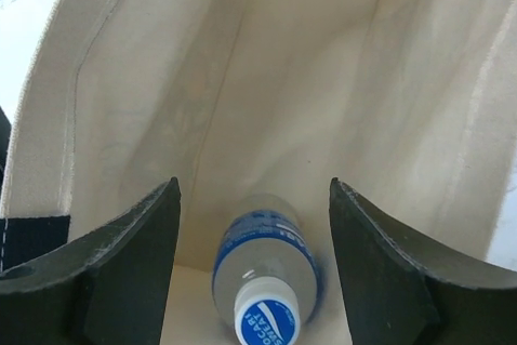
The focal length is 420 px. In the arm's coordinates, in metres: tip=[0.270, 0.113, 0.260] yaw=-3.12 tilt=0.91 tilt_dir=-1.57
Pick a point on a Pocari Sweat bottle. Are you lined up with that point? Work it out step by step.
Pocari Sweat bottle: at (266, 280)
Going straight down, the gripper lands at: (250, 169)
Gap right in the image ≈ 0.007 m
Gap up in the image ≈ -0.047 m
Image right, in the arm's axes = (cos(yaw), sin(yaw)) = (cos(-3.12), sin(-3.12)) = (-1.000, -0.022)
Image up, in the arm's axes = (-sin(yaw), cos(yaw)) = (0.022, -1.000)
Move = gap right * image right + gap up * image up = 0.007 * (-1.000, -0.022) + (-0.047) * (0.022, -1.000) = (-0.008, 0.047) m
Target = tip + move = (0.270, 0.113) + (-0.008, 0.047) = (0.262, 0.160) m
Distance to move = sqrt((-0.008)^2 + 0.047^2) = 0.048 m
Lined up (within 0.02 m)? 0.048 >= 0.02, so no
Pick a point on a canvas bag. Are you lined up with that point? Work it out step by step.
Canvas bag: at (278, 35)
Going straight down, the gripper lands at: (250, 169)
Gap right in the image ≈ 0.028 m
Gap up in the image ≈ 0.125 m
Image right, in the arm's axes = (cos(yaw), sin(yaw)) = (cos(-3.12), sin(-3.12)) = (-1.000, -0.022)
Image up, in the arm's axes = (-sin(yaw), cos(yaw)) = (0.022, -1.000)
Move = gap right * image right + gap up * image up = 0.028 * (-1.000, -0.022) + 0.125 * (0.022, -1.000) = (-0.025, -0.126) m
Target = tip + move = (0.270, 0.113) + (-0.025, -0.126) = (0.245, -0.013) m
Distance to move = sqrt((-0.025)^2 + (-0.126)^2) = 0.128 m
Lined up (within 0.02 m)? 0.128 >= 0.02, so no
